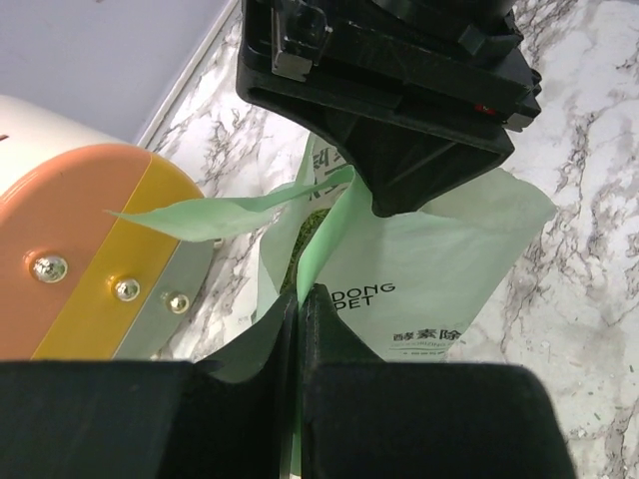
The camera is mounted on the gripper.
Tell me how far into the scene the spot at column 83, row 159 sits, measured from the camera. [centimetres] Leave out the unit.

27.1

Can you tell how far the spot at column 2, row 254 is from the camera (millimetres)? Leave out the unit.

249

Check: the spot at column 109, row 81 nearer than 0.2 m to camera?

no

